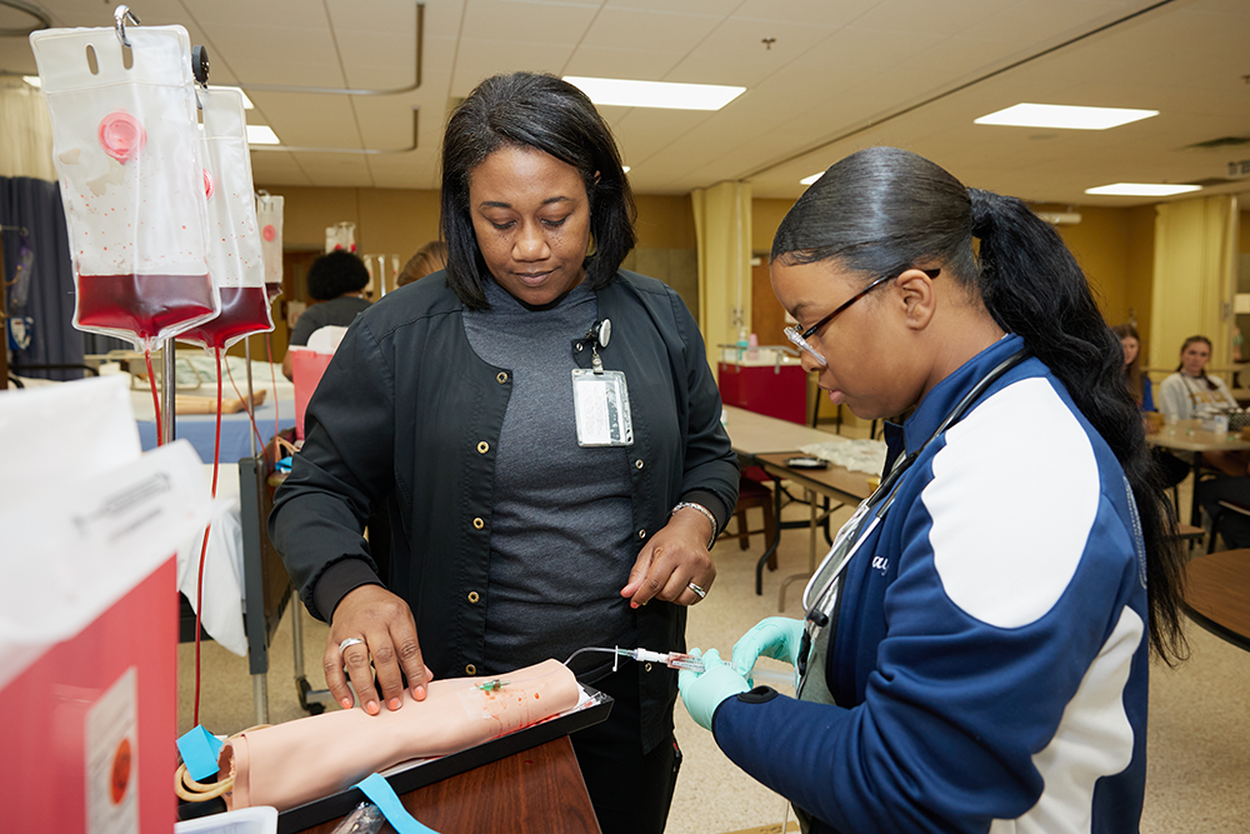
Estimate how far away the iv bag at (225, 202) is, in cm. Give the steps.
Endpoints: (233, 90), (212, 351)
Actual size: about 33.7 cm
Apparent size = sqrt((233 - 212)^2 + (351 - 90)^2) = 262 px
Focal length: about 800 px
Distance from the camera = focal length * actual size / apparent size = 800 * 33.7 / 262 = 102.9 cm
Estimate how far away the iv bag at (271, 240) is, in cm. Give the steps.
Endpoints: (265, 191), (271, 303)
Actual size: about 30.3 cm
Apparent size = sqrt((271 - 265)^2 + (303 - 191)^2) = 112 px
Distance from the camera = focal length * actual size / apparent size = 800 * 30.3 / 112 = 216.4 cm
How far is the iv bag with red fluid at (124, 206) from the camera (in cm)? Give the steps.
Endpoints: (107, 28), (150, 348)
Actual size: about 32.5 cm
Apparent size = sqrt((150 - 107)^2 + (348 - 28)^2) = 323 px
Distance from the camera = focal length * actual size / apparent size = 800 * 32.5 / 323 = 80.5 cm
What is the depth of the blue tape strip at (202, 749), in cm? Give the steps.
Endpoints: (192, 728), (213, 774)
Actual size: about 5.1 cm
Apparent size = sqrt((213 - 192)^2 + (774 - 728)^2) = 51 px
Distance from the camera = focal length * actual size / apparent size = 800 * 5.1 / 51 = 80.0 cm
